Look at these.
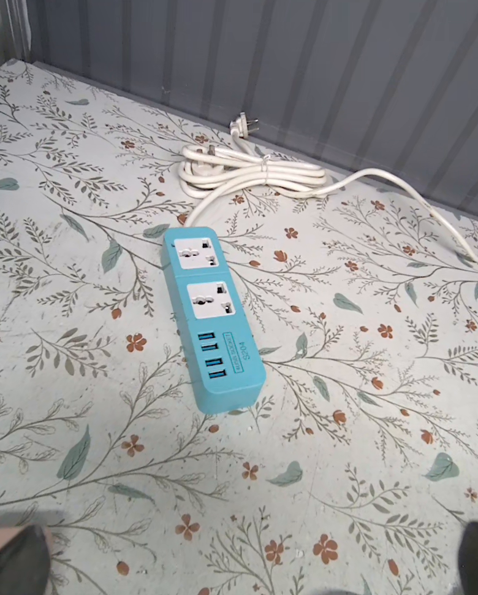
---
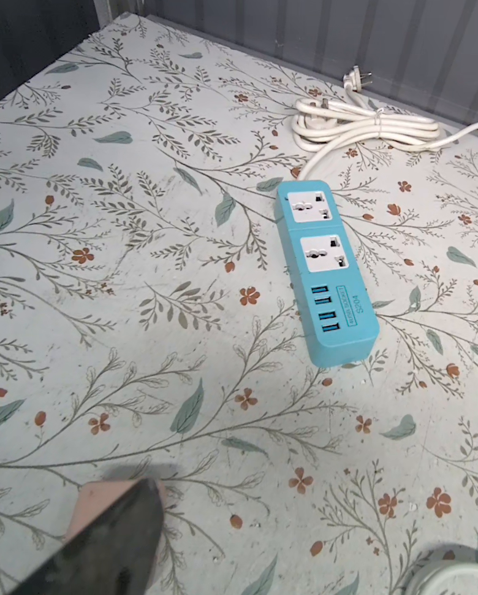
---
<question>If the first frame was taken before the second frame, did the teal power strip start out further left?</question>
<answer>yes</answer>
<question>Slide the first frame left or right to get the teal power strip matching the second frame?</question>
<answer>right</answer>
